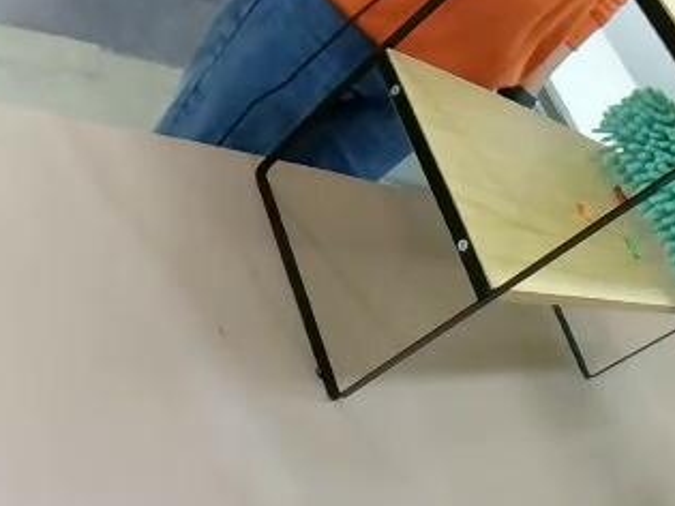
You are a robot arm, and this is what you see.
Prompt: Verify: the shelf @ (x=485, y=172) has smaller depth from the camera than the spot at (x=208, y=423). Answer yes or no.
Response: no

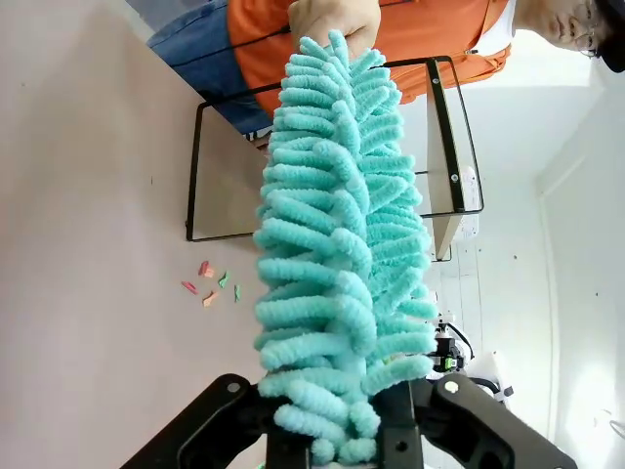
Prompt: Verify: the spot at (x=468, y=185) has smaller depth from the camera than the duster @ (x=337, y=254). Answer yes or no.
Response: no

